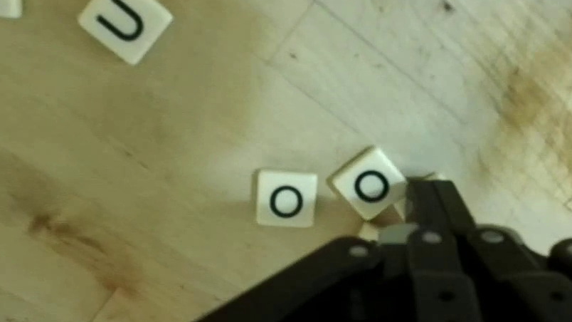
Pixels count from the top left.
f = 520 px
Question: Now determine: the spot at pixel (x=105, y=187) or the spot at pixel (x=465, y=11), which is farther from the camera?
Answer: spot at pixel (x=105, y=187)

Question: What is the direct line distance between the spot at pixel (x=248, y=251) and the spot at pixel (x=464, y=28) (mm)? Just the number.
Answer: 101

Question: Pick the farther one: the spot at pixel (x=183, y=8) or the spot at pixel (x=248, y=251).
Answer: spot at pixel (x=248, y=251)

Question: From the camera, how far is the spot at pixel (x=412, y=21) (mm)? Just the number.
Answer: 151

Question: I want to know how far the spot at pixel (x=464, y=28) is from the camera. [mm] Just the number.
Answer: 151

